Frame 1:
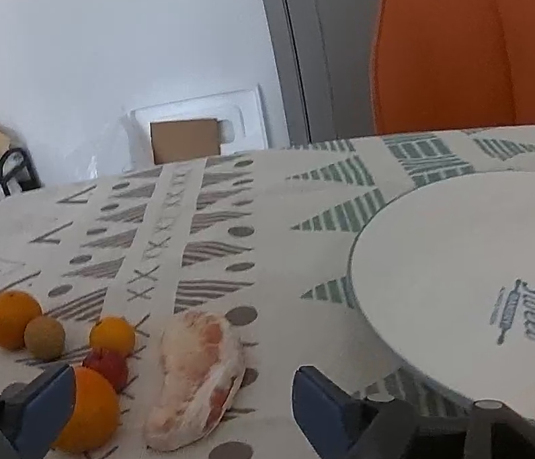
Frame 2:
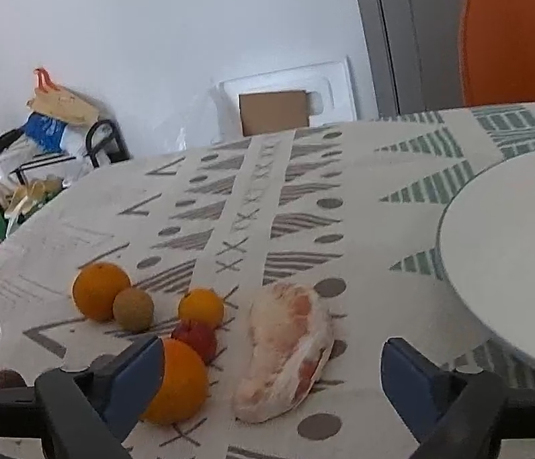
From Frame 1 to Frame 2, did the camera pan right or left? left
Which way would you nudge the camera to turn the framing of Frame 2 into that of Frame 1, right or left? right
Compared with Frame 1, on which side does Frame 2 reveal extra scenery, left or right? left
